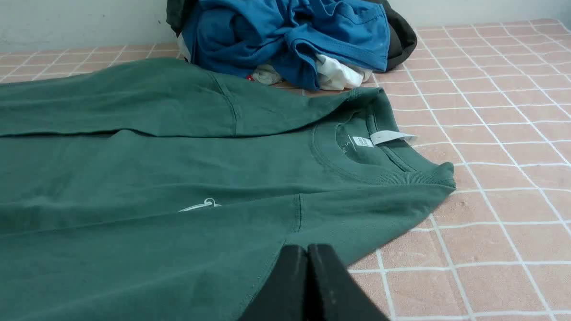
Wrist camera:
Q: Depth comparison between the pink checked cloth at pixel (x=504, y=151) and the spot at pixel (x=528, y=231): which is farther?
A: pink checked cloth at pixel (x=504, y=151)
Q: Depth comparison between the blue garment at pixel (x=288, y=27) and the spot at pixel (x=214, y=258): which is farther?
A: blue garment at pixel (x=288, y=27)
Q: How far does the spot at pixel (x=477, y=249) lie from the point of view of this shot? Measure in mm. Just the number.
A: 307
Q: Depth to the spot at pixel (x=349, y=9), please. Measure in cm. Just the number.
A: 51.5
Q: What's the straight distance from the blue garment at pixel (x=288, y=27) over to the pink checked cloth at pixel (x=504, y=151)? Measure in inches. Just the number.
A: 10.6
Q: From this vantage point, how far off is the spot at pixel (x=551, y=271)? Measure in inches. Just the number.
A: 11.3
